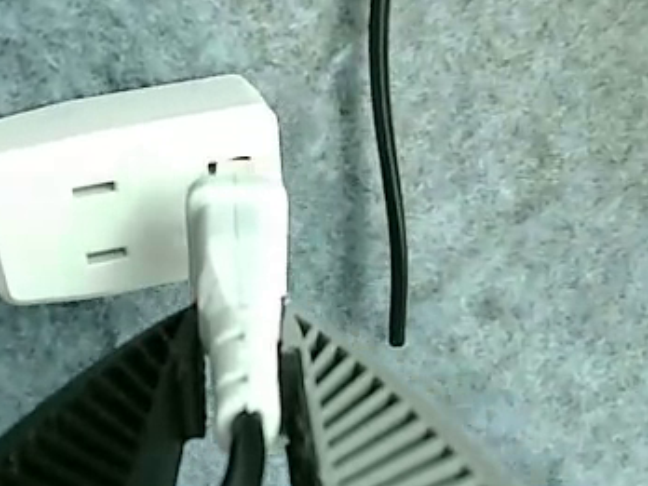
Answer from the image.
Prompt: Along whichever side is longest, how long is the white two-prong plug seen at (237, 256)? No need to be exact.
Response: roughly 0.03 m

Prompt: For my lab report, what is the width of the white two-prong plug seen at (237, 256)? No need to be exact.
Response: roughly 0.01 m

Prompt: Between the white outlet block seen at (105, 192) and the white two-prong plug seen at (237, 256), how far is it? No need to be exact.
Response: roughly 0.03 m

